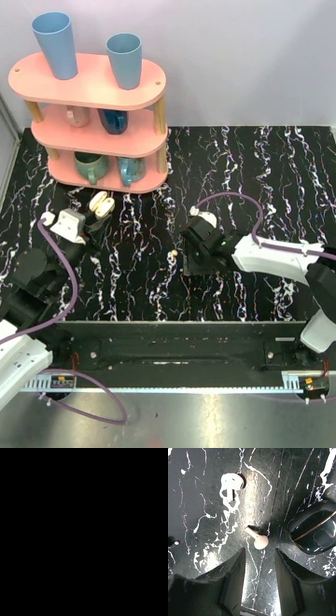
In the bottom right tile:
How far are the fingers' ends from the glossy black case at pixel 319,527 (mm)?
66 mm.

